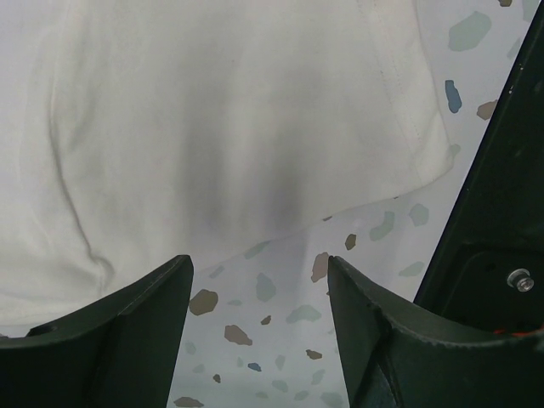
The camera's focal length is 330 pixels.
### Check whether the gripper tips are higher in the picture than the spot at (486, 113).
no

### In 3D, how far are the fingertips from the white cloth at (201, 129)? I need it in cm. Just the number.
6.6

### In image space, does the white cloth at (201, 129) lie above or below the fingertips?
above

